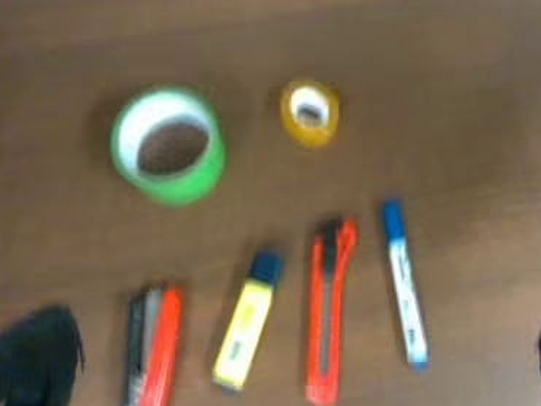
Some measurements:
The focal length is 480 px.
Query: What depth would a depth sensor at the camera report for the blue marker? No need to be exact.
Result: Around 410 mm
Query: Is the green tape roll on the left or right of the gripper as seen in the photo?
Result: Left
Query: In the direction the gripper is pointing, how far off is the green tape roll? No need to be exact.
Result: Around 341 mm
